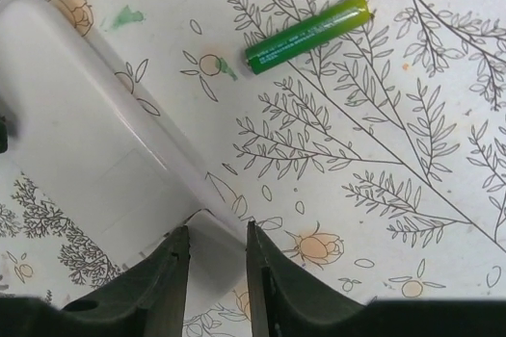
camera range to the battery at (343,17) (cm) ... 12.5
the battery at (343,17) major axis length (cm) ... 4.2
